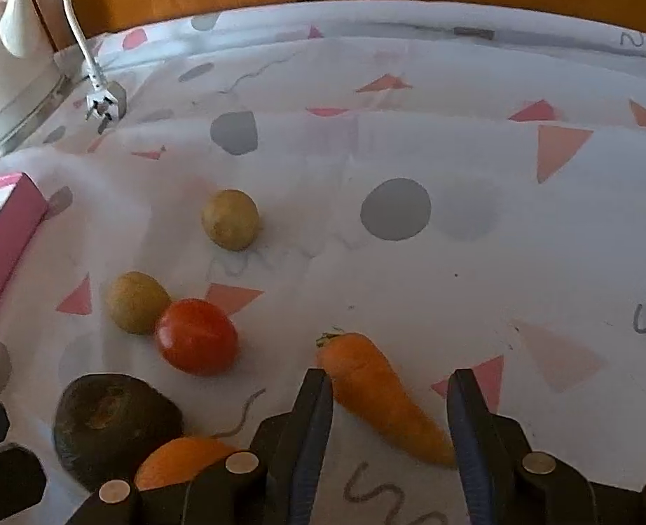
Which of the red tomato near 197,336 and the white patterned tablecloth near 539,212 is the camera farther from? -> the white patterned tablecloth
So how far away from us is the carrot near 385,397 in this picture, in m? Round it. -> 0.12 m
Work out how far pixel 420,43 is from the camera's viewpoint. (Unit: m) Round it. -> 0.26 m
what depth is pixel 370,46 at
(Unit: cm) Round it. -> 27 cm
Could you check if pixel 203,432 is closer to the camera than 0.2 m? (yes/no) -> yes
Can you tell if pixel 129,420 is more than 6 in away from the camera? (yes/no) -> no
